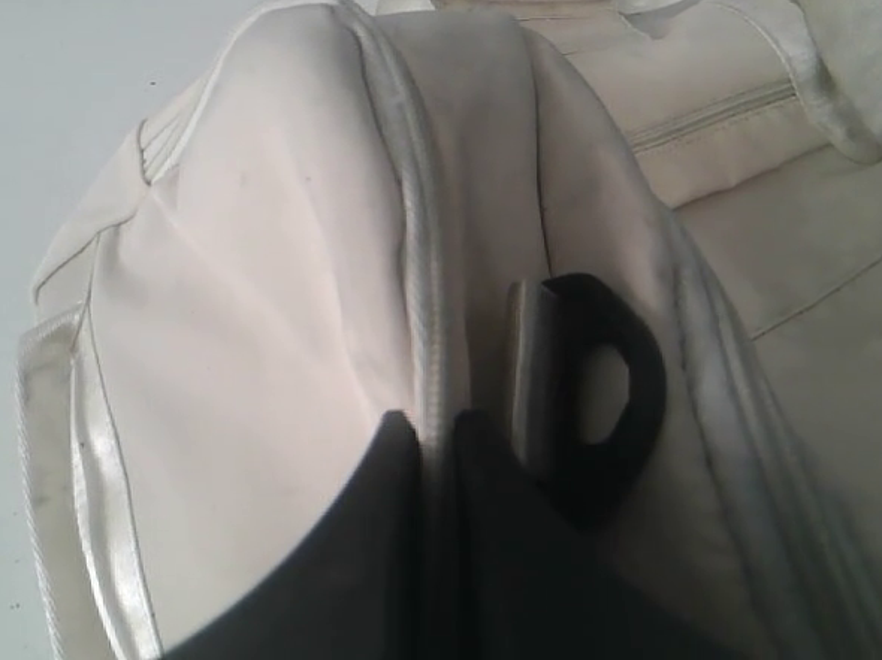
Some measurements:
does the zip located at 772,93 fall within 540mm of gripper tips
Write 1 for yes and 0 for no.
=> 1
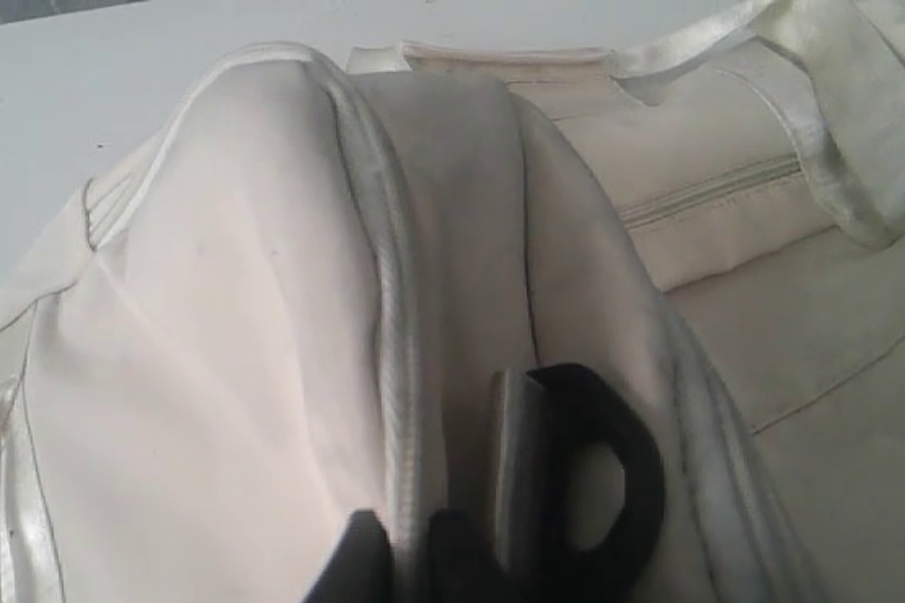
does the cream duffel bag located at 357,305 fall within 90mm of gripper tips
Write 1 for yes and 0 for no.
=> 1
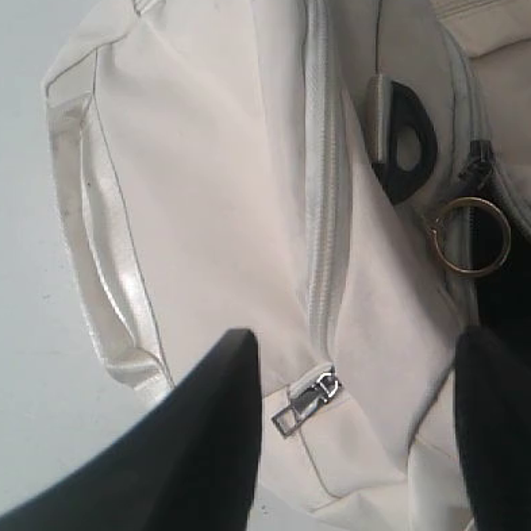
does the bag located at 324,119 fall within 40mm of gripper tips
Write 1 for yes and 0 for no.
=> 0
